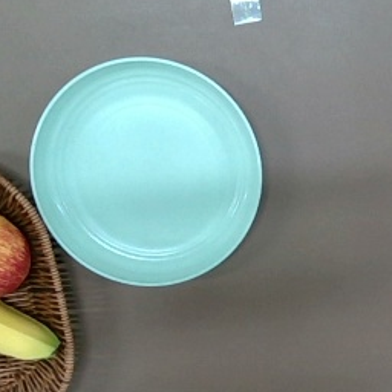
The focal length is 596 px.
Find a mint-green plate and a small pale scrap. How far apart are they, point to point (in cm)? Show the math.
Mint-green plate: pixel (146, 170), depth ≈ 52.7 cm
Small pale scrap: pixel (245, 2), depth ≈ 49.4 cm
Offset across the image ≈ 16.3 cm
Depth offset = 52.7 - 49.4 = 3.3 cm
Distance = √(offset across the image² + depth offset²) = √(16.3² + 3.3²) = 16.6 cm
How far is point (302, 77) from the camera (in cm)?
51.0
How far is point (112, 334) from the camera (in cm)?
57.6
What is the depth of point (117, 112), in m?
0.51
